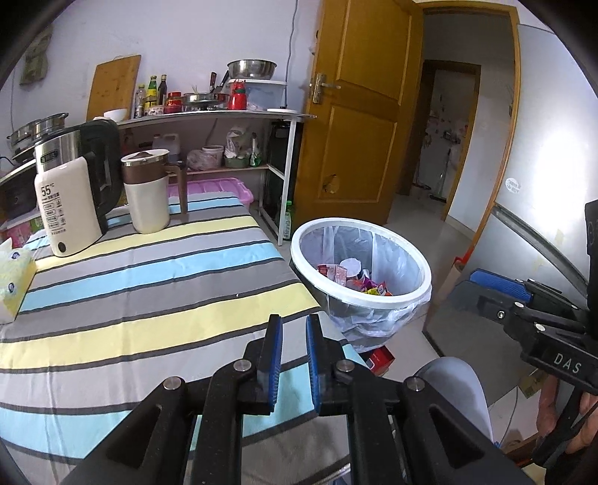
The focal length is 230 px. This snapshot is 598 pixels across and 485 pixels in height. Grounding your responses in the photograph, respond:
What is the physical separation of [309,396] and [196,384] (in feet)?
0.438

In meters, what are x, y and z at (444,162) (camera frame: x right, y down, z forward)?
(2.367, -1.574, 2.868)

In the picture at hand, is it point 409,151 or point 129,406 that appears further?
point 409,151

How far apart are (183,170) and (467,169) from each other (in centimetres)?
262.5

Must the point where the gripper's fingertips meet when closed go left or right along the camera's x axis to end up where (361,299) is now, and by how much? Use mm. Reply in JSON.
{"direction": "right", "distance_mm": 80}

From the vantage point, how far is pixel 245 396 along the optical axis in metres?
0.065

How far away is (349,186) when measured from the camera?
140.8 centimetres

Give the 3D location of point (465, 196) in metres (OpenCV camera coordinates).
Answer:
(1.841, -0.701, 1.928)

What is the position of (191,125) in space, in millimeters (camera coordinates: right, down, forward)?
(-612, -797, 1075)

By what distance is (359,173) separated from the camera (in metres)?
1.377

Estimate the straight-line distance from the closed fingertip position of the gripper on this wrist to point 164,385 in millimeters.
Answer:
83

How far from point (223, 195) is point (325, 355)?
503 mm

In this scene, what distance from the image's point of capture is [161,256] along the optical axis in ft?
0.982

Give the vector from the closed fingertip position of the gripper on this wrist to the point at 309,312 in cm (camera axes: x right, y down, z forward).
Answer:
(1.5, 2.4, 12.5)

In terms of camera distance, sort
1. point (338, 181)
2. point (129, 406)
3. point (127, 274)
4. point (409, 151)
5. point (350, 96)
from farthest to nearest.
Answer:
point (409, 151), point (338, 181), point (350, 96), point (127, 274), point (129, 406)

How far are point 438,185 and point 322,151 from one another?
2.885 meters

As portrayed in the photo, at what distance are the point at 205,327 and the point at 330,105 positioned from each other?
1261mm

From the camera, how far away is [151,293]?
238mm

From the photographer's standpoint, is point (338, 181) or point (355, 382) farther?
point (338, 181)

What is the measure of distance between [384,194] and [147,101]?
1683 mm

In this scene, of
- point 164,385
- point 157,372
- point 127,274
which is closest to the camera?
point 164,385

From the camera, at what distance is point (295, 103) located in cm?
124.6

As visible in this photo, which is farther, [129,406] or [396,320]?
[396,320]

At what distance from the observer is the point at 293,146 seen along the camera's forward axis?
120.4 centimetres

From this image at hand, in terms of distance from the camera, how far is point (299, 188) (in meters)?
1.289

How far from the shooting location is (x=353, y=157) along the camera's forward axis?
4.247 ft

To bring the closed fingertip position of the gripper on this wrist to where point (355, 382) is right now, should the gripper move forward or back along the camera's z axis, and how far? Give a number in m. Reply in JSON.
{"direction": "back", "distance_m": 0.062}
